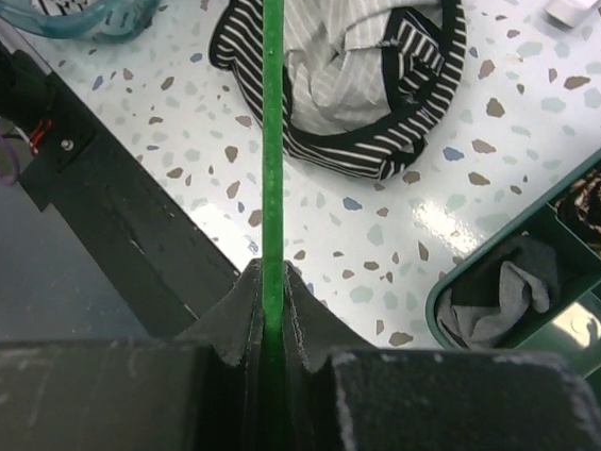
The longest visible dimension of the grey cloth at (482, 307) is 0.095 m.
